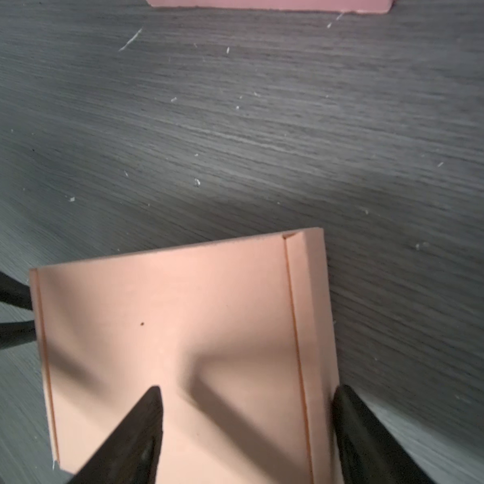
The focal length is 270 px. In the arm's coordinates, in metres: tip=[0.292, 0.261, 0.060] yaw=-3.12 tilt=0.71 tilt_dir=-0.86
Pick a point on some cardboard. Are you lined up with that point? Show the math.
Cardboard: pixel (206, 320)
Where the gripper would land if it went straight down: (245, 399)
Error right in the picture ~ -0.014 m
Error up in the picture ~ 0.024 m
Picture right, in the arm's axes = (cos(yaw), sin(yaw)) = (cos(-3.12), sin(-3.12)) = (-1.000, -0.022)
Picture up, in the arm's axes = (-sin(yaw), cos(yaw)) = (0.022, -1.000)
Move = error right * picture right + error up * picture up = -0.014 * (-1.000, -0.022) + 0.024 * (0.022, -1.000) = (0.015, -0.024) m
Target = tip + move = (0.292, 0.261) + (0.015, -0.024) = (0.307, 0.237) m
Distance to move = sqrt(0.015**2 + (-0.024)**2) = 0.028 m
Lined up (within 0.02 m)? 0.028 >= 0.02, so no
